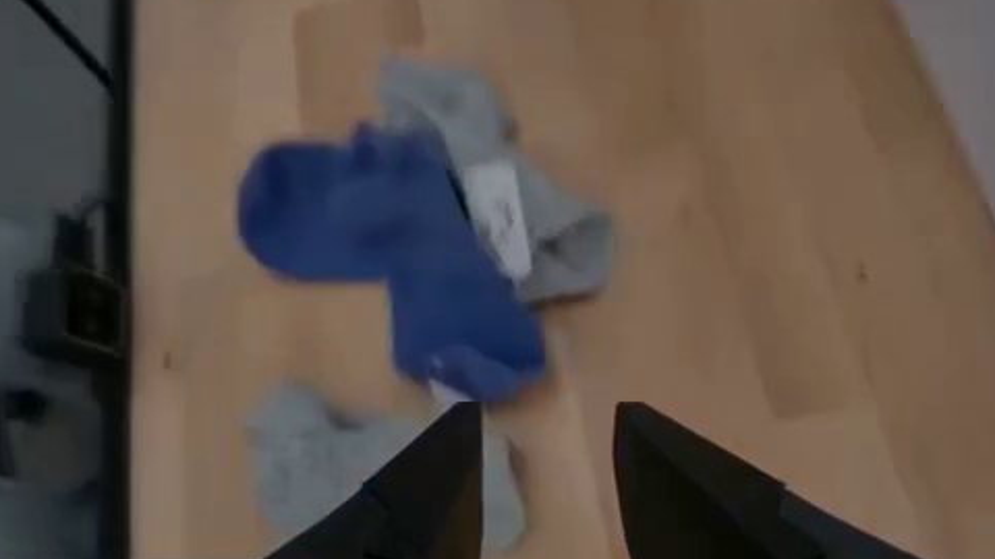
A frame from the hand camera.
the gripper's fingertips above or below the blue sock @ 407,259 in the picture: below
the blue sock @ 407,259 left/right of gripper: left
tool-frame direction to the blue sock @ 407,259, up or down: down
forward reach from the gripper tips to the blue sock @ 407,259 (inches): 9.7
